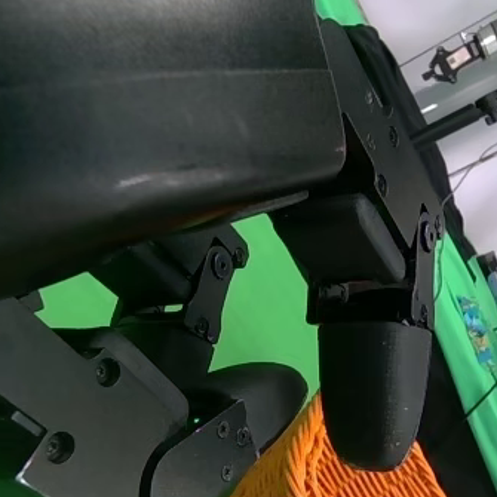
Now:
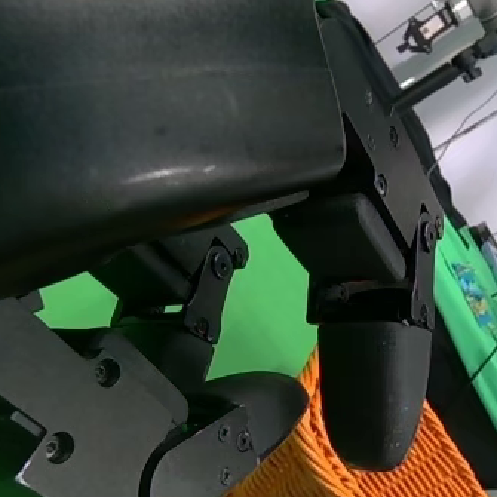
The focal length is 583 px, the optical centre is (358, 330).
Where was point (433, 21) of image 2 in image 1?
[461, 52]
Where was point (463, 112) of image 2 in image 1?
[482, 145]
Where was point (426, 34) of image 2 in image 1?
[452, 64]
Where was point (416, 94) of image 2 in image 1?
[439, 129]
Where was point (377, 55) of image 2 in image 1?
[400, 76]
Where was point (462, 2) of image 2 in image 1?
[490, 36]
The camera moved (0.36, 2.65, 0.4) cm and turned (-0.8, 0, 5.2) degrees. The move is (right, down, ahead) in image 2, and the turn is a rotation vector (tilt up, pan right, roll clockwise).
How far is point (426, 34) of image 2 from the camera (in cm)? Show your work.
Same point in image 1: (452, 64)
Lens distortion: small
Corrected for the turn = (452, 64) rotated by (0.8, 0, -5.2) degrees = (428, 47)
Disparity in y = 47 - 34 = 13 px
Pixels from centre = 47 - 330 = -283 px
Depth = (focal length · move down - pixels from centre · move ahead) / disparity = (583 · 2.65 - (-283) · 0.4) / 13 = (1544.95 - (-113.2)) / 13 = 1658.15 / 13 = 127.6 cm
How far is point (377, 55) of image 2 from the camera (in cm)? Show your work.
Same point in image 1: (400, 76)
Lens distortion: small
Corrected for the turn = (400, 76) rotated by (0.8, 0, -5.2) degrees = (377, 63)
Disparity in y = 63 - 55 = 8 px, too small to triangulate
Estimated depth ≈ 120.0 cm
